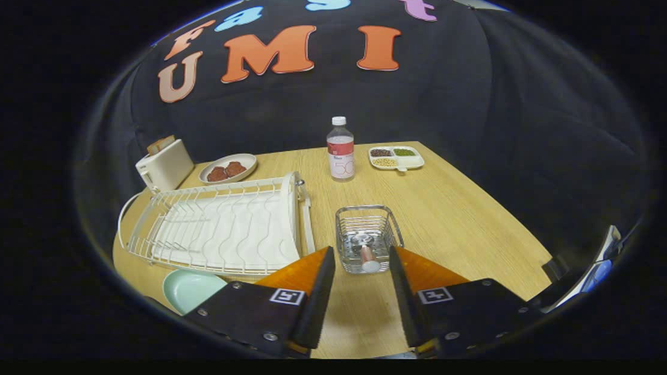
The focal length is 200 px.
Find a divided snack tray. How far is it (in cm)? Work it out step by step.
Position in the image: (408, 161)
Edges: (369, 157), (422, 157)
Size in pixels = 422 - 369 = 53 px
True size ≈ 15.8 cm
Depth = focal length × true size / size in pixels = 200 × 15.8 / 53 = 59.6 cm
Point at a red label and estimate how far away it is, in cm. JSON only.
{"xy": [338, 148], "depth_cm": 42.3}
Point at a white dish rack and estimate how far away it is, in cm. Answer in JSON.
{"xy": [220, 230], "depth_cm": 33.6}
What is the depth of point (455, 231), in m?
0.342
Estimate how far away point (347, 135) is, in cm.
42.1
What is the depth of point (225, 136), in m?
0.606
